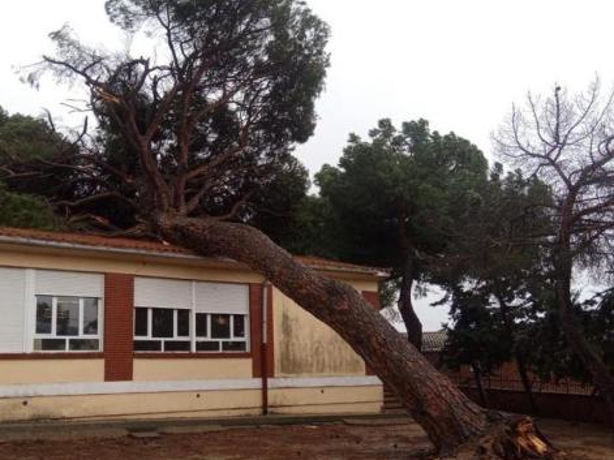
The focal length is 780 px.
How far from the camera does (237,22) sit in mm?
22431

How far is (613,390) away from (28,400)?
37.8ft

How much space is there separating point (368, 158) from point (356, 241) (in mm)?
3036

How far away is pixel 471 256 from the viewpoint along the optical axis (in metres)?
17.1

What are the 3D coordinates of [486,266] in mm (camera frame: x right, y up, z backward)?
(3881, -788, -16978)

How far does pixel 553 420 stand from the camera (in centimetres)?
2249

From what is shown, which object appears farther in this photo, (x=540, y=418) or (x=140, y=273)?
(x=540, y=418)

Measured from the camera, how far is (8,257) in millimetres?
14703

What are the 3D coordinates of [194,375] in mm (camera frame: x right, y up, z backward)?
(-2493, -3246, -17263)

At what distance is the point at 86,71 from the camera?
2168 centimetres

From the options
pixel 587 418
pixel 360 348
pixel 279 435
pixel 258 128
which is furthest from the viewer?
pixel 258 128

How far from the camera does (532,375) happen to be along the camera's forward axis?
951 inches

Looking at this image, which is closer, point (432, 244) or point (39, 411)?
point (39, 411)

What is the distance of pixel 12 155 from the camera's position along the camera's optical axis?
2386cm

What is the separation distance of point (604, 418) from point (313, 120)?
41.3ft

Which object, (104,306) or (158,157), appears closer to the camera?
(104,306)

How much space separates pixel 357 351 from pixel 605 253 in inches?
249

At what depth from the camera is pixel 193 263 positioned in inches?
694

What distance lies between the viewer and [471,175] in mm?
27819

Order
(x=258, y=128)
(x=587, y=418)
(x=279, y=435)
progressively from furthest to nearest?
(x=258, y=128) → (x=587, y=418) → (x=279, y=435)

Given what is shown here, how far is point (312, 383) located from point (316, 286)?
6541 mm

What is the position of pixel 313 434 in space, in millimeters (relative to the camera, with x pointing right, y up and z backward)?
(131, -4167, -15885)

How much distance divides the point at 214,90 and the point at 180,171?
3337 mm
